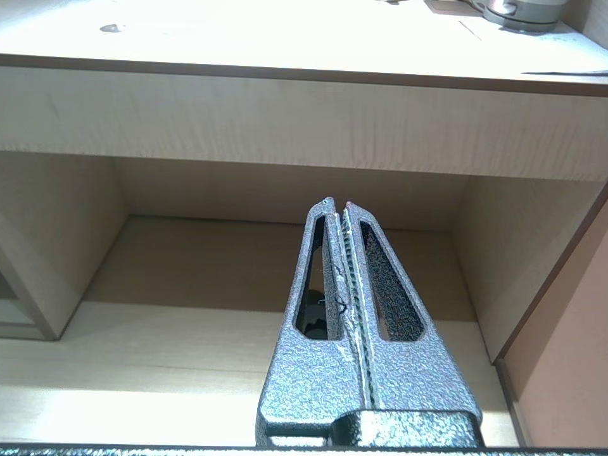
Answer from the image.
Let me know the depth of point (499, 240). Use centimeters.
Around 105.9 cm
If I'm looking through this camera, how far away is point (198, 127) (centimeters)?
Around 65.5 cm
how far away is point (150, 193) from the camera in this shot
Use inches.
Around 55.5 in
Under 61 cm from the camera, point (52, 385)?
No
